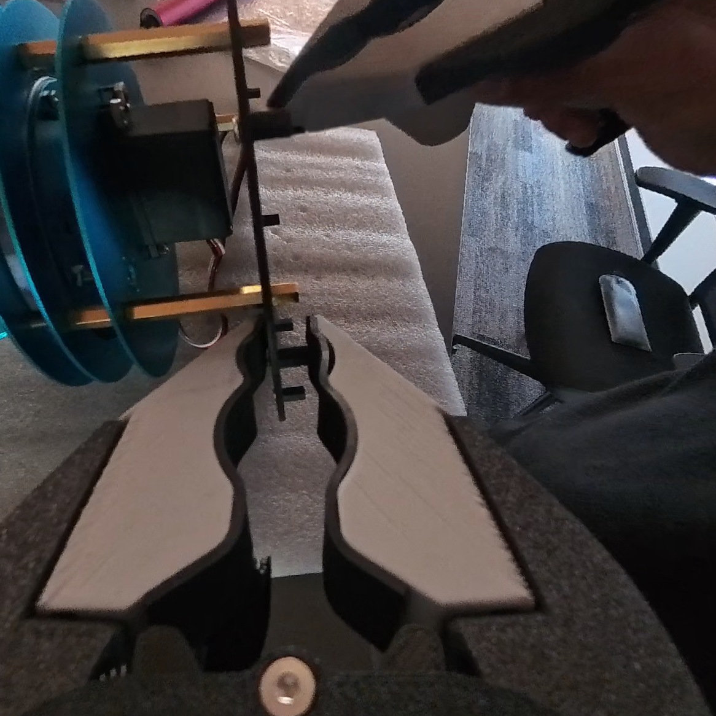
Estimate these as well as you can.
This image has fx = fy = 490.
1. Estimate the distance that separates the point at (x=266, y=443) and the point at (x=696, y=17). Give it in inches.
Roughly 8.4 in
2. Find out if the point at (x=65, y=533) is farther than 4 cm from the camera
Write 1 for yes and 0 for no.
1
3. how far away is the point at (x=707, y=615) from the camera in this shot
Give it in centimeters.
Roughly 18.3 cm
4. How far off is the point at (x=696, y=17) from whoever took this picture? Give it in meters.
Roughly 0.187 m
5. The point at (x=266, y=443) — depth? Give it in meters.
Roughly 0.203 m
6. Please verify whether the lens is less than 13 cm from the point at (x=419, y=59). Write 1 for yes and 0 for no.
0
